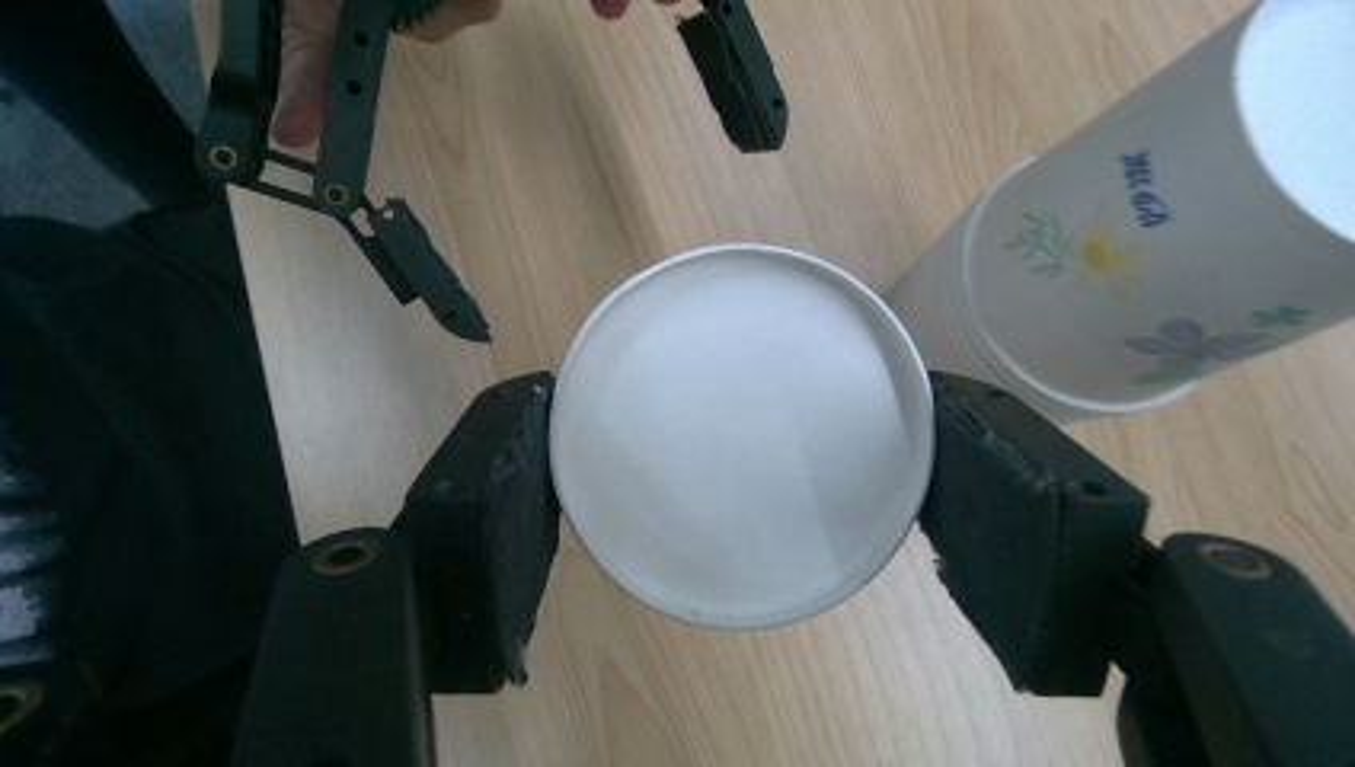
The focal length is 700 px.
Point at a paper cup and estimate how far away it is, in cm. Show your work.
Position in the image: (739, 410)
Opposite edges: (551, 437), (931, 437)
Span in the image = 931 - 551 = 380 px
Actual span ~ 5.0 cm
Distance from the camera = focal length * actual span / span in the image = 700 * 5.0 / 380 = 9.2 cm
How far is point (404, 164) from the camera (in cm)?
29.6
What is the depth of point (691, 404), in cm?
9.3
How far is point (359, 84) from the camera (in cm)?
15.4
